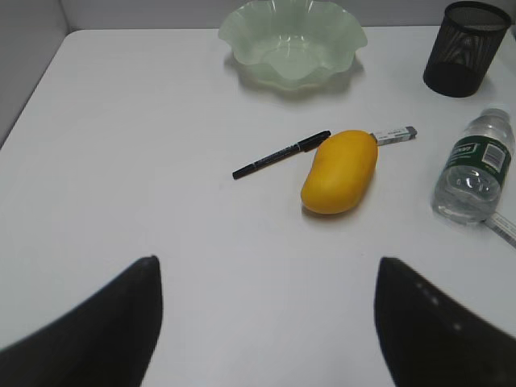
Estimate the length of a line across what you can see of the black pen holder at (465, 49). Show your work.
True span ≈ 7.9 cm
Opposite edges: (437, 34), (491, 62)
Apparent span = √((491 - 437)² + (62 - 34)²) = 61 px
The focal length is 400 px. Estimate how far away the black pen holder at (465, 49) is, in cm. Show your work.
Depth = focal length × true span / apparent span = 400 × 7.9 / 61 = 51.8 cm
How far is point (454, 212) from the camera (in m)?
0.42
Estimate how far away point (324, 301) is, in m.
0.37
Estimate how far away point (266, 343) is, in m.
0.34
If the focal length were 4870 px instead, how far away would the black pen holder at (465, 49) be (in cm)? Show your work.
Depth = focal length × true span / apparent span = 4870 × 7.9 / 61 = 630.7 cm
